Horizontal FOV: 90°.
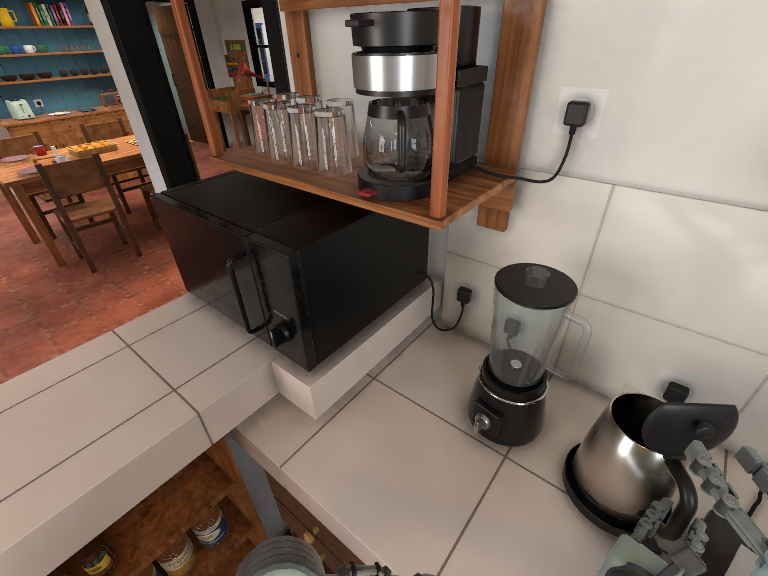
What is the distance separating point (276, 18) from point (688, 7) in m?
0.91

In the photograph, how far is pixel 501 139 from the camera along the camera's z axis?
2.508 ft

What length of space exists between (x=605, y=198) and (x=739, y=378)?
0.42 m

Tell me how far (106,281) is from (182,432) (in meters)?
3.05

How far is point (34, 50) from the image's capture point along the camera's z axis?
13.940ft

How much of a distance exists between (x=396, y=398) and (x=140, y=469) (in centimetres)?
51.7

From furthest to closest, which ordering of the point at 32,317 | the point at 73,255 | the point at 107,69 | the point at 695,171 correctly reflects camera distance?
the point at 107,69, the point at 73,255, the point at 32,317, the point at 695,171

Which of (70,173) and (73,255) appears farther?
(73,255)

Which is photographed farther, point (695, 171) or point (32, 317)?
point (32, 317)

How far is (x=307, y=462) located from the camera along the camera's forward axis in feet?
2.56

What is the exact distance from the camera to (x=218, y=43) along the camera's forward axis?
588.0 cm

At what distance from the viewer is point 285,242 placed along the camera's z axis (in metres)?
0.65

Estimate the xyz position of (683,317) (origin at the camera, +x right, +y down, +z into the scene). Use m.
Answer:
(0.565, 0.056, 0.719)

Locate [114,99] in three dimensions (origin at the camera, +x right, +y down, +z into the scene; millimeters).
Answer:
(-3490, -2441, 4931)

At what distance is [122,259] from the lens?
337.1cm

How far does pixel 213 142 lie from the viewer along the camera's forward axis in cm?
89.1

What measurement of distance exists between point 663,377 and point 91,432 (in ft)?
3.64

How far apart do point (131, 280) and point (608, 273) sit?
11.153 ft

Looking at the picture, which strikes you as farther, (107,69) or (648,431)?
(107,69)

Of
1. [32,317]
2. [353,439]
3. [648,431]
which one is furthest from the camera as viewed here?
[32,317]

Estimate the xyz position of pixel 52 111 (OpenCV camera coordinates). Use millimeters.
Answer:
(-4053, -2158, 4655)

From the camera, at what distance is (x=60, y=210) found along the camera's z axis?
2.87 m

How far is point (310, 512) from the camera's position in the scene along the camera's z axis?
2.649 ft
